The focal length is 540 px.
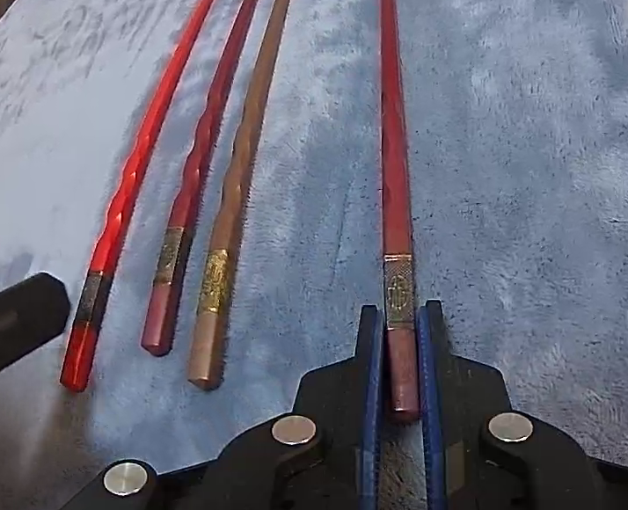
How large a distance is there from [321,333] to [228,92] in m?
0.11

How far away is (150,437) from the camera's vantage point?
140 millimetres

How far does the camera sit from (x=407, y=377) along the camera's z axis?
119 millimetres

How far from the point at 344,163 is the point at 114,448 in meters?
0.11

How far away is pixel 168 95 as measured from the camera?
215mm

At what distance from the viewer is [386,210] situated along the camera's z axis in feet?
0.47

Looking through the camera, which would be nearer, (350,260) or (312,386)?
(312,386)

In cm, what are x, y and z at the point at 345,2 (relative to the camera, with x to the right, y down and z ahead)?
(1.1, -10.4, 20.8)

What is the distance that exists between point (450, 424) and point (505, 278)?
0.06 meters

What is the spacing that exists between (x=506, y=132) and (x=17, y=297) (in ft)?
0.47

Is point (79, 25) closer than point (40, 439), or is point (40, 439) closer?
point (40, 439)

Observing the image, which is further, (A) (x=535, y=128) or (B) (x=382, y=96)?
(B) (x=382, y=96)

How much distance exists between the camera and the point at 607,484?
66 mm

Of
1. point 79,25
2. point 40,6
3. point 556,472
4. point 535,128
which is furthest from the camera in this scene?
point 40,6

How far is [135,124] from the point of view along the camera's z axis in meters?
0.22

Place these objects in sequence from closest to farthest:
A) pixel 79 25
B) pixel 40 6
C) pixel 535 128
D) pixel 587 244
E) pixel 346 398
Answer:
pixel 346 398 → pixel 587 244 → pixel 535 128 → pixel 79 25 → pixel 40 6

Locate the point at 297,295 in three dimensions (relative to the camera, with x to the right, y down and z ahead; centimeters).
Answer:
(-0.4, 1.1, 14.5)

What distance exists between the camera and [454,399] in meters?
0.09

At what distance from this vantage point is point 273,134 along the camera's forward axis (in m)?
0.18

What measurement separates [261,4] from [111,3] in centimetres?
14.0

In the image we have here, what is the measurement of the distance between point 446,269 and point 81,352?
11.3 cm

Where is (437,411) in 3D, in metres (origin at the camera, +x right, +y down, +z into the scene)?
(0.019, 0.025, 0.083)

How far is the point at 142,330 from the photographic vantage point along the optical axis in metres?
0.16
